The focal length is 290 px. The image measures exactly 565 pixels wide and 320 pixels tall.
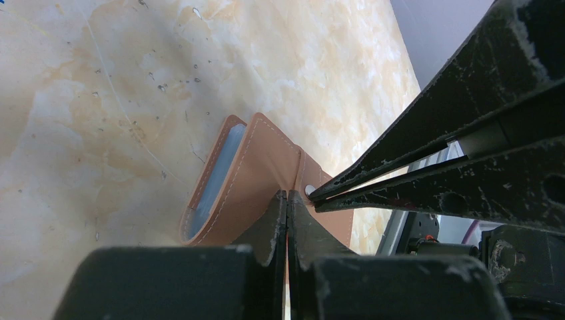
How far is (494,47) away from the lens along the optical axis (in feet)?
0.210

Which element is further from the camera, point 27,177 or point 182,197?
point 182,197

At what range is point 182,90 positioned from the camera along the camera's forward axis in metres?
0.148

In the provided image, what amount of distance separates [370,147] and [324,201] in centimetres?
4.5

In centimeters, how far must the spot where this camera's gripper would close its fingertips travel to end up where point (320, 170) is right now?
4.1

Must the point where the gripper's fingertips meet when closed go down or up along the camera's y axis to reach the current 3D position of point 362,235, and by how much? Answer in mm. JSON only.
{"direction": "down", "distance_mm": 49}

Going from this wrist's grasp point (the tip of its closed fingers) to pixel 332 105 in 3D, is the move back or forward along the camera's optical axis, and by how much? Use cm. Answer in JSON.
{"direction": "forward", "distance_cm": 10.1}

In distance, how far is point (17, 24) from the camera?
0.339ft

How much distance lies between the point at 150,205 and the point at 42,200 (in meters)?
0.038

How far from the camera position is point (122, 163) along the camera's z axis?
4.85 inches

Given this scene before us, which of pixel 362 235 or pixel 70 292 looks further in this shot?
pixel 362 235

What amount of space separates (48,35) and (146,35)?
1.53 inches

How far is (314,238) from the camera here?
8.6cm

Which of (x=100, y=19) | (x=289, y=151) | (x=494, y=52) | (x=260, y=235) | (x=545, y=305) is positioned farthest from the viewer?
(x=545, y=305)

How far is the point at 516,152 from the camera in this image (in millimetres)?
66

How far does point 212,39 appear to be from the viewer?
0.542ft

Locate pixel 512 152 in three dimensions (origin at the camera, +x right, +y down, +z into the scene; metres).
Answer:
(0.053, -0.002, 0.067)

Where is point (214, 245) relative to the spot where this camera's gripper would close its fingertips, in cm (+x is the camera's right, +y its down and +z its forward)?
(-3.2, 1.8, -2.4)

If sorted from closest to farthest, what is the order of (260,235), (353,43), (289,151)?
1. (260,235)
2. (289,151)
3. (353,43)

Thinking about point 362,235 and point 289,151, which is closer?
point 289,151

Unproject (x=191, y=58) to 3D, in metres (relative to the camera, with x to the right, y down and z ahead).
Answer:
(-0.051, -0.055, 0.154)

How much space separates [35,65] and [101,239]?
0.070m

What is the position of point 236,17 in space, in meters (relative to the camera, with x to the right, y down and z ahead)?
(-0.032, -0.090, 0.180)

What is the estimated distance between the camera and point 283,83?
20.6 cm

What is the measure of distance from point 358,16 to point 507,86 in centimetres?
28.2

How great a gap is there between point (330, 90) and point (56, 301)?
0.725 ft

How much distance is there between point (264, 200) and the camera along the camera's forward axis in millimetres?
144
